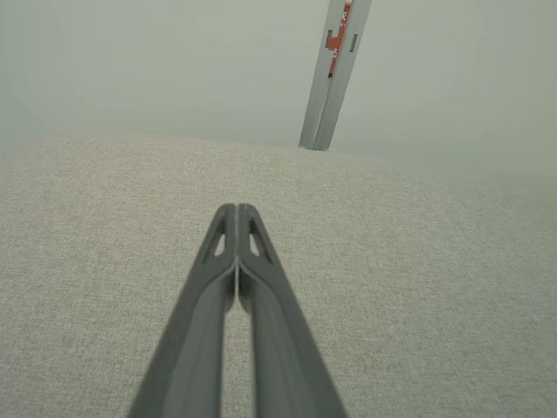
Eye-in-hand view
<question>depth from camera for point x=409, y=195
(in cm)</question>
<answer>Depth: 40.4 cm.</answer>
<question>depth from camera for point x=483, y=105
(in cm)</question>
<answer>Depth: 79.2 cm.</answer>
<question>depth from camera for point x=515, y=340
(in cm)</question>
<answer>Depth: 25.9 cm.</answer>
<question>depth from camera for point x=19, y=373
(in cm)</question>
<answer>Depth: 16.8 cm.</answer>
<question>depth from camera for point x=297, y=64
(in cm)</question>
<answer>Depth: 69.6 cm.</answer>
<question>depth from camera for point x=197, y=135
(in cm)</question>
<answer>Depth: 76.1 cm.</answer>
